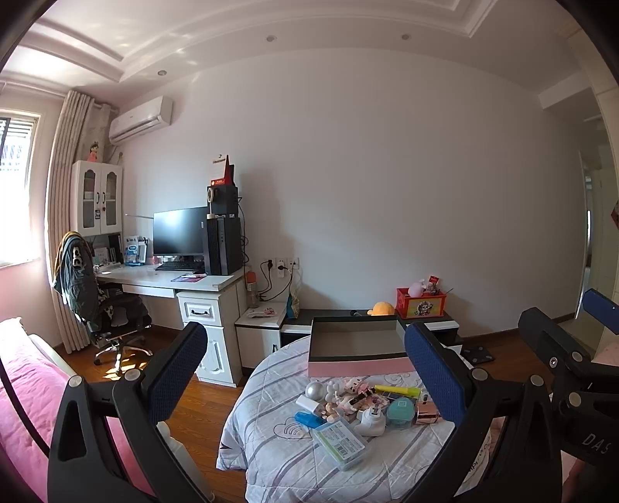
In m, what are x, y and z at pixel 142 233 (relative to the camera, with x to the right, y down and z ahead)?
(-1.555, -0.206, 1.911)

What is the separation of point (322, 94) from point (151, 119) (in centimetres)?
155.4

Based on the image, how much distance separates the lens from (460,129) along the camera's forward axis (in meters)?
1.463

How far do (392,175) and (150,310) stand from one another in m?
2.540

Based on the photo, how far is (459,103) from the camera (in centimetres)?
142.3

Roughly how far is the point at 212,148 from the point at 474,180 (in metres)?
2.166

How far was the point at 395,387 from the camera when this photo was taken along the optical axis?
42.2cm

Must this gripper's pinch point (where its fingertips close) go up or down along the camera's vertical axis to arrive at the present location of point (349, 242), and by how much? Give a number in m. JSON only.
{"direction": "up", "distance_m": 0.124}

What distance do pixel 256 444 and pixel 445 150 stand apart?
2.052 meters

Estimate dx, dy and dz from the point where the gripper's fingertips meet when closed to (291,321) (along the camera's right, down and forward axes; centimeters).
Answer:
(-8.0, 41.5, 142.3)

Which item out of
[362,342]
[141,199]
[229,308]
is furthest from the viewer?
[141,199]

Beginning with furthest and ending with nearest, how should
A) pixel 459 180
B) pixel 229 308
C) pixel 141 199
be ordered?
pixel 141 199
pixel 459 180
pixel 229 308

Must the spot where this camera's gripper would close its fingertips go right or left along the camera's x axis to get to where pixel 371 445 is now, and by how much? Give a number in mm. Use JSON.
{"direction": "right", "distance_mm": 114}

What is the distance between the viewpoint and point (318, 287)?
5.739 feet

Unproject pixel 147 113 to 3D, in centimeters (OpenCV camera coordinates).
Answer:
(-146.3, -131.2, 157.3)

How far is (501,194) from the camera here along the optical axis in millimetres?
1475

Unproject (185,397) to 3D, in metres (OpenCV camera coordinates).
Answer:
(-0.764, 0.923, 1.190)

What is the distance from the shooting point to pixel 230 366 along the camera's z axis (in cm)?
134.5

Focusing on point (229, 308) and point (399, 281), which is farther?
point (399, 281)

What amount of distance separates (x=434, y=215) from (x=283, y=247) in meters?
1.167

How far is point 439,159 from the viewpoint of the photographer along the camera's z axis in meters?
1.529

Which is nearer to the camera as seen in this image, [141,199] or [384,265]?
[384,265]

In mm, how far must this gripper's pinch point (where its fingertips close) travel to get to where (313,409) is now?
338

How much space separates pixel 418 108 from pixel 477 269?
140.0 cm

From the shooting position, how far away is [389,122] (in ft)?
5.062

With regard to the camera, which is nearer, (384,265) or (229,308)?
(229,308)

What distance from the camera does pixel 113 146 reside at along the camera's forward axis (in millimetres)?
1851
